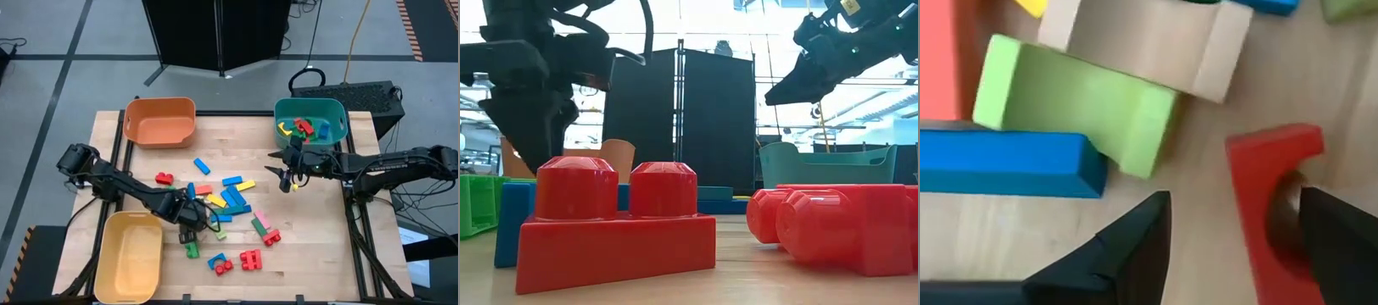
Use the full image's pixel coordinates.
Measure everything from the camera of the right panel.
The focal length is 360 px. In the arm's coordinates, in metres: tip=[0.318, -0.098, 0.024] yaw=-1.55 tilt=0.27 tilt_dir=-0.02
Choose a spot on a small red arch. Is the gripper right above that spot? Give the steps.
Small red arch: pixel (1276, 217)
Going straight down, the gripper lands at: (1232, 210)
Gap right in the picture ≈ 0.015 m
Gap up in the picture ≈ -0.004 m
Picture right, in the arm's axes = (cos(yaw), sin(yaw)) = (cos(-1.55), sin(-1.55)) = (0.021, -1.000)
Picture up, in the arm's axes = (-sin(yaw), cos(yaw)) = (1.000, 0.021)
Move = gap right · picture right + gap up · picture up = 0.015 · (0.021, -1.000) + (-0.004) · (1.000, 0.021) = (-0.004, -0.015) m
New position = tip + move = (0.318, -0.098) + (-0.004, -0.015) = (0.314, -0.113) m
Distance to move = √((-0.004)² + (-0.015)²) = 0.016 m
Lined up (within 0.02 m)? 0.016 < 0.02, so yes
